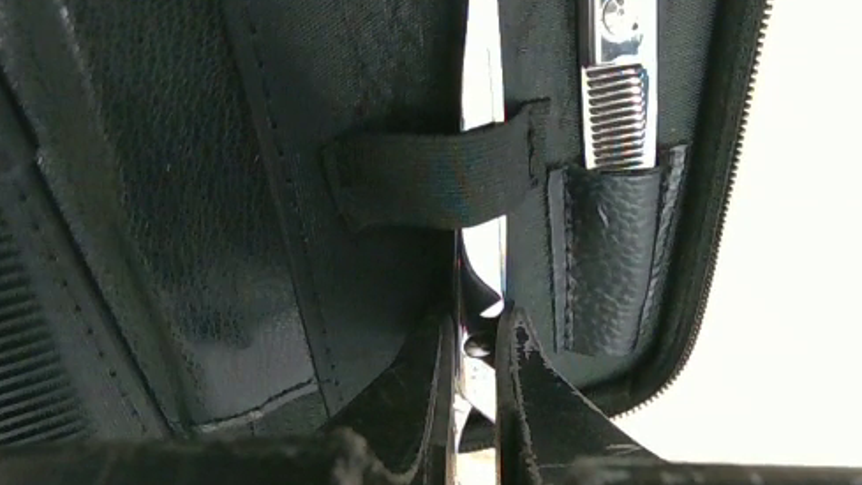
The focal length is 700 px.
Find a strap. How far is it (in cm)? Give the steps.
Pixel: (452, 182)
Opposite edges: (334, 195), (542, 157)
Span in pixels = √((542 - 334)² + (195 - 157)²) = 211 px
Physical span ≈ 3.9 cm
Depth = focal length · physical span / span in pixels = 700 · 3.9 / 211 = 12.9 cm
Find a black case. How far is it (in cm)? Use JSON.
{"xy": [164, 2], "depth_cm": 9.6}
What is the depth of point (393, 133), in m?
0.119
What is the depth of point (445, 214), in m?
0.123
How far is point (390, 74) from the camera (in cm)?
11.4
